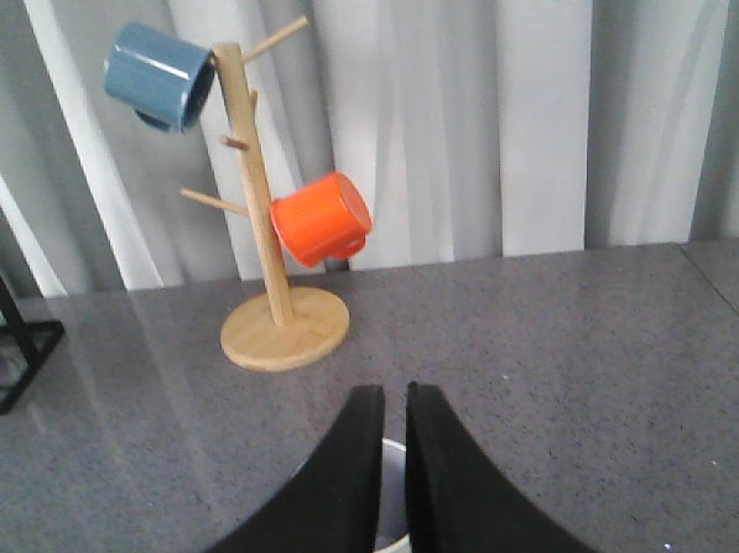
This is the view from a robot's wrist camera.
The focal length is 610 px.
Operator: Someone directly in front of the camera, looking back at it, wants to face the cup. Should they turn left or right? Answer in JSON.
Robot: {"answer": "right"}
Operator: Suppose the orange mug leans over sideways onto the cup. Which side of the orange mug should be propped, left or right, camera's view? Answer in JSON.
Robot: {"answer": "left"}
Operator: Suppose the orange mug was the goal and the gripper had been traveling to the left as the camera sees it. Has it overshot or stopped short? Answer in JSON.
Robot: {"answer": "stopped short"}
